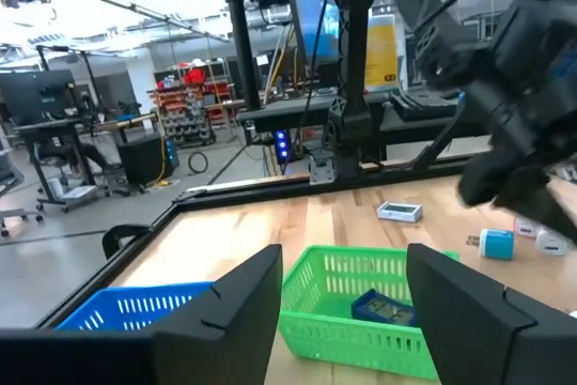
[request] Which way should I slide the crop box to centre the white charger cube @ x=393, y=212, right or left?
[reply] Right
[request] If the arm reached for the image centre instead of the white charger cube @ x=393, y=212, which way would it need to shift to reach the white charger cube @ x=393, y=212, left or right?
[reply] Right
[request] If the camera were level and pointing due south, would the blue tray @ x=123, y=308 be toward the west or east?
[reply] East
